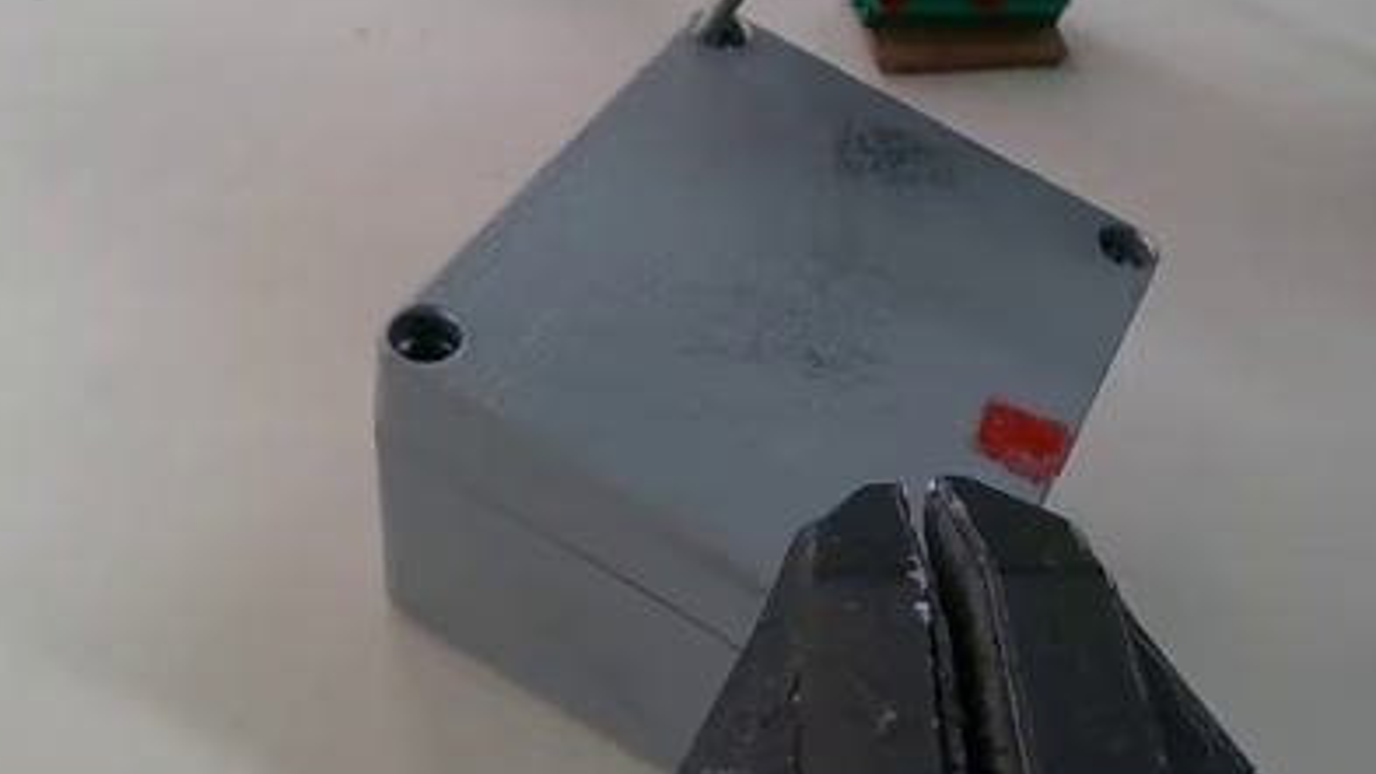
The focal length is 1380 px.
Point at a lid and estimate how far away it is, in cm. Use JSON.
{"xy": [786, 264], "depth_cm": 16.3}
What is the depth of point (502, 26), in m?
0.25
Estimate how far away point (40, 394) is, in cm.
18.8
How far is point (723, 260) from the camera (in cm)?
16.0
